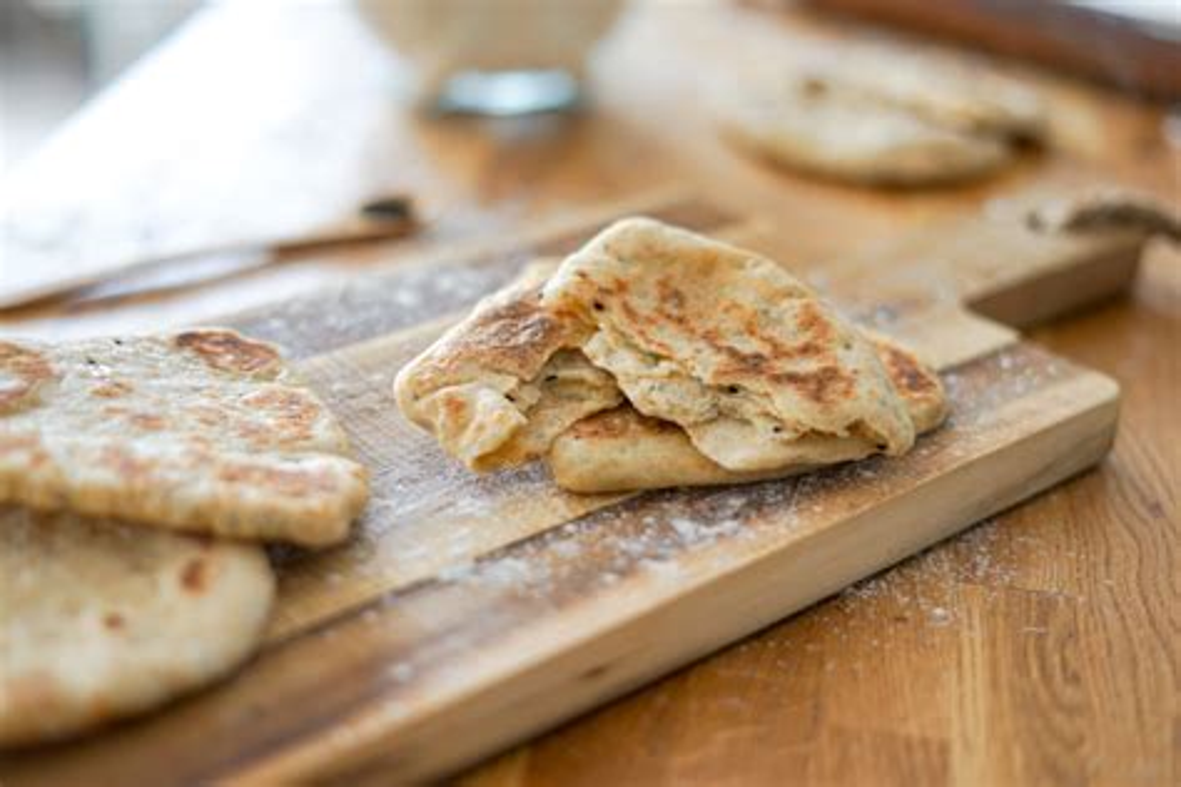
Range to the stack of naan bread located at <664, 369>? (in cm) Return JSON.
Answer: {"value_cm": 60.7}
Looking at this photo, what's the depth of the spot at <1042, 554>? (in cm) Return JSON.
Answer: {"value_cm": 62.5}
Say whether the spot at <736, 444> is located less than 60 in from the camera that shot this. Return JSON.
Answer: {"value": true}
